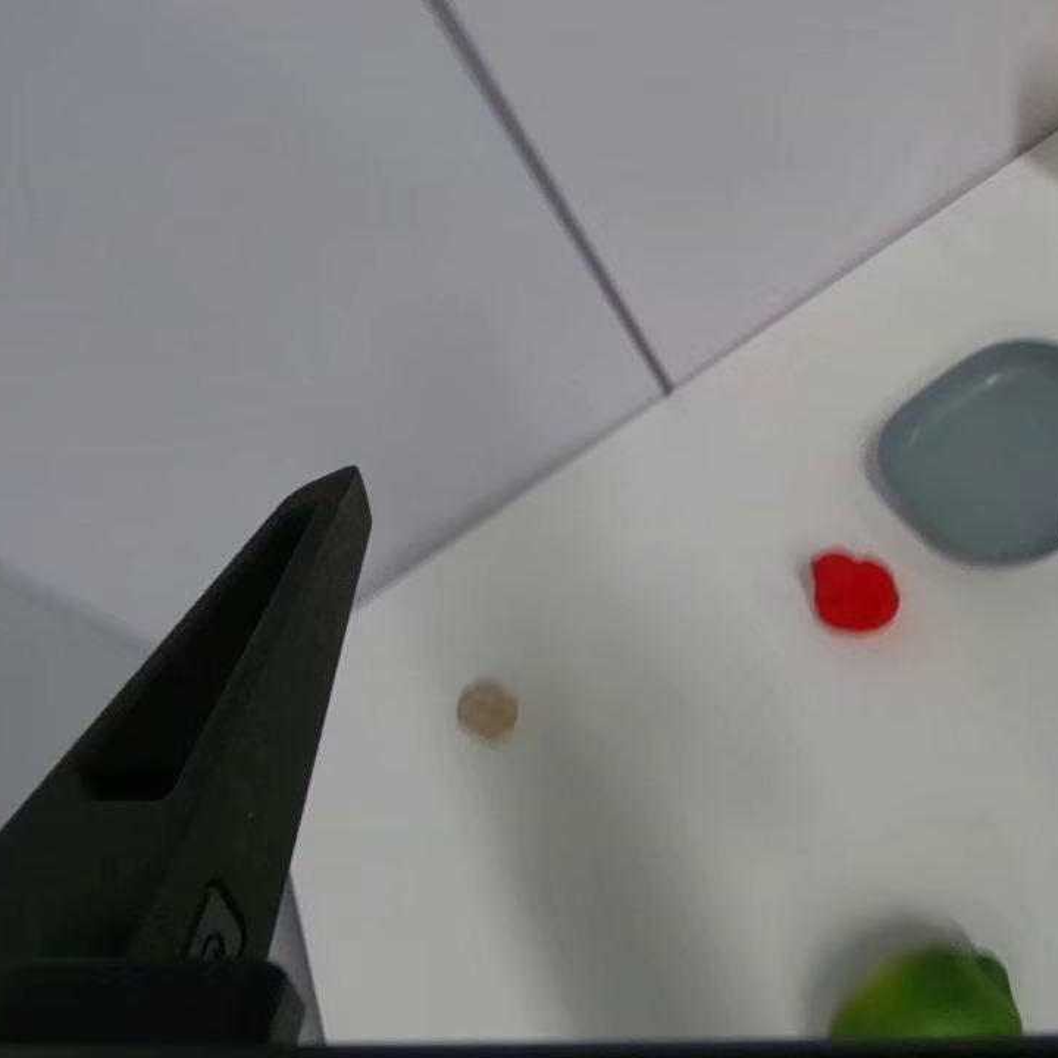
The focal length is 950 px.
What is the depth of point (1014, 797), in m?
0.46
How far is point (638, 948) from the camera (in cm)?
49.7
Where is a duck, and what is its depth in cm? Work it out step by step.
Pixel: (853, 589)
Edges: (808, 592), (900, 592)
Apparent span = 900 − 808 = 92 px
Physical span ≈ 5.1 cm
Depth = focal length × physical span ÷ apparent span = 950 × 5.1 ÷ 92 = 52.7 cm
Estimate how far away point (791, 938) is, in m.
0.47
